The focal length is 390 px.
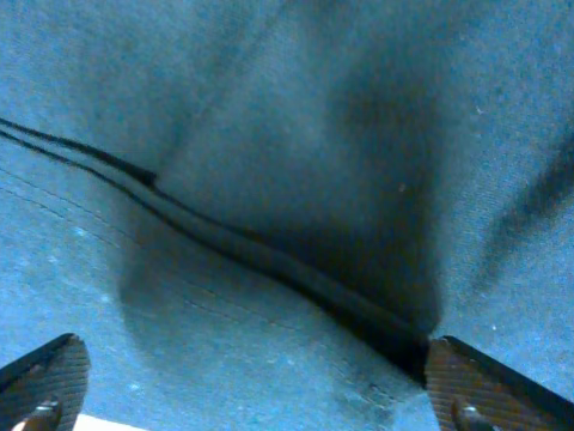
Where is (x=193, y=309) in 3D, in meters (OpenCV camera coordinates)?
(-0.025, 0.025, 0.103)

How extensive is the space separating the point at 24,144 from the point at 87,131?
1.8 cm

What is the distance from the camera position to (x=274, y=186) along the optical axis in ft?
0.302

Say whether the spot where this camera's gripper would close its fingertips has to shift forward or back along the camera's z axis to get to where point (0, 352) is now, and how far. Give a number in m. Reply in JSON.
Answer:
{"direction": "forward", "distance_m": 0.031}

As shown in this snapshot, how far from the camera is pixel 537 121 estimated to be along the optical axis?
0.268ft

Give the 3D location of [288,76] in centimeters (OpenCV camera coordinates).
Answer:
(0.0, -2.9, 8.0)

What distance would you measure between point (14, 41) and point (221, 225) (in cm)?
6.2

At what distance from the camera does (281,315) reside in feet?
0.339

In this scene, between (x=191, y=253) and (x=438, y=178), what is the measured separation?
0.204 ft

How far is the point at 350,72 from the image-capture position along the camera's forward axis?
8.1 centimetres

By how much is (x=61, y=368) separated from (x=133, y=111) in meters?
0.059

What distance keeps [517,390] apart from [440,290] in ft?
0.110

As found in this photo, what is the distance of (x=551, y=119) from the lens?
0.081 m

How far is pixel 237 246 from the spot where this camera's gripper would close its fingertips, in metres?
0.028

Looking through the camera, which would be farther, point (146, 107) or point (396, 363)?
point (396, 363)

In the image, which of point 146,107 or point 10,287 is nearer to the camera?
point 146,107

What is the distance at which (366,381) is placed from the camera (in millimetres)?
108

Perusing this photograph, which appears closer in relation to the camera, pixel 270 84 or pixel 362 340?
pixel 270 84

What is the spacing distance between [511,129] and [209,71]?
0.210 ft

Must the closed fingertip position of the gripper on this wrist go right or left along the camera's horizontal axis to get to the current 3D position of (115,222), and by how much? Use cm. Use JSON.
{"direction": "left", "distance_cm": 3.7}

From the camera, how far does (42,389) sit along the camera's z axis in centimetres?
7.2

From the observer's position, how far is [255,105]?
8.3cm

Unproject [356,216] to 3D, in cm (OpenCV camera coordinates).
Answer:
(1.7, 0.0, 9.4)

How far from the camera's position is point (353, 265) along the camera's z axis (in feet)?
0.329

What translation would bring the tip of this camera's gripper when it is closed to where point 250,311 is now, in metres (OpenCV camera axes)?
(-0.002, -0.009, 0.008)
